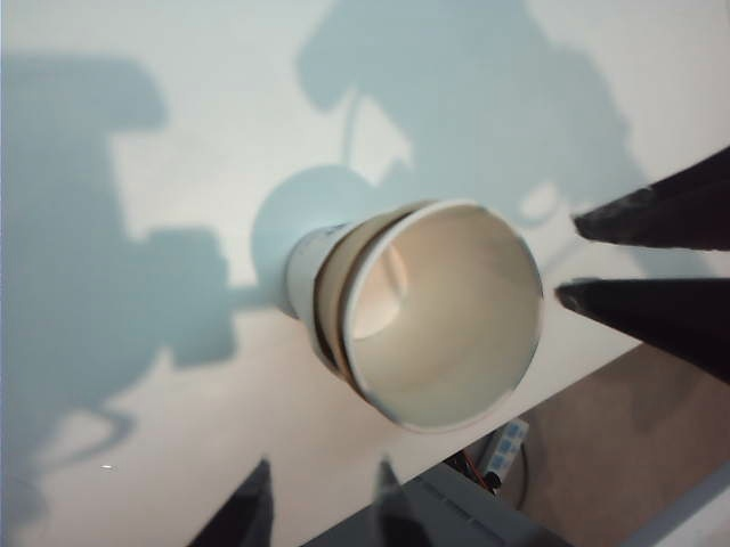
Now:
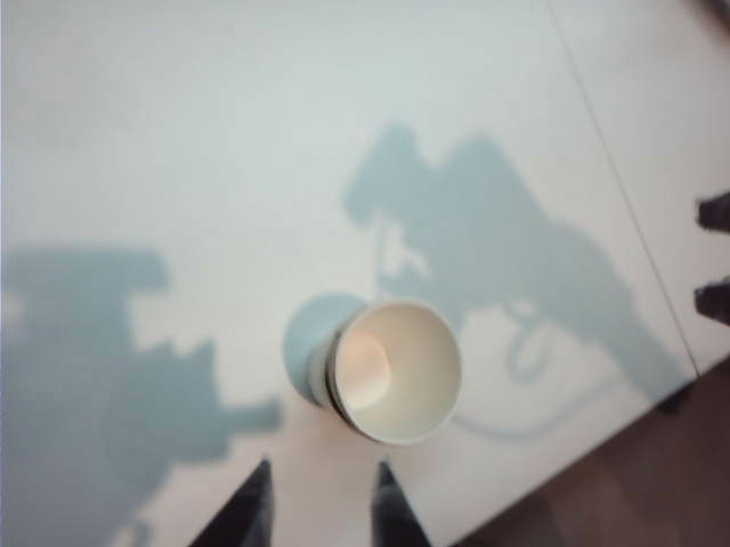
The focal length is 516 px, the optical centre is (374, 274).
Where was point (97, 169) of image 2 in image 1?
out of view
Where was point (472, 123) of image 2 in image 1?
out of view
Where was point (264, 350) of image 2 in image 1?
[251, 220]
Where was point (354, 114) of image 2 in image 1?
out of view
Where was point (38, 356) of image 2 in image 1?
out of view
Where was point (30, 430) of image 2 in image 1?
out of view
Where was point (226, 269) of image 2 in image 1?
[195, 97]
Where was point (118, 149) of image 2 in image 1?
out of view
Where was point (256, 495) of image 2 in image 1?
on the gripper
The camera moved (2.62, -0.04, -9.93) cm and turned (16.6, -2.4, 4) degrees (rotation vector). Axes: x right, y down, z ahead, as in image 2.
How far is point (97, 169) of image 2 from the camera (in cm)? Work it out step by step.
In image 1: out of view, so can't triangulate
Depth ~ 33.4 cm
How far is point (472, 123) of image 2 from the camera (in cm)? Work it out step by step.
In image 1: out of view, so can't triangulate
Depth ~ 44.9 cm
